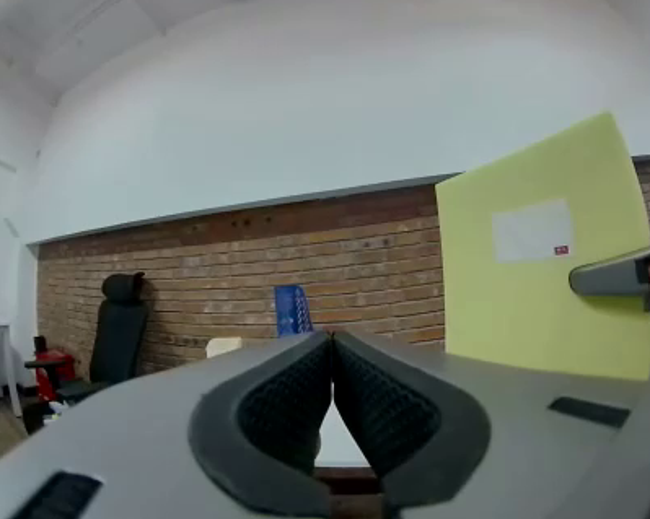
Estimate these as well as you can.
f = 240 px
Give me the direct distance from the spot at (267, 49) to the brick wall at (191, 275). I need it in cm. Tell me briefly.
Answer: Best guess: 131.2 centimeters.
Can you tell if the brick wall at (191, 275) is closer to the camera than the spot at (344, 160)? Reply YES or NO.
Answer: NO
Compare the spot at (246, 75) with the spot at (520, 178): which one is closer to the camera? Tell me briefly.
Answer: The spot at (520, 178).
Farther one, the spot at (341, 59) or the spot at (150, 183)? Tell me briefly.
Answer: The spot at (150, 183) is further away.
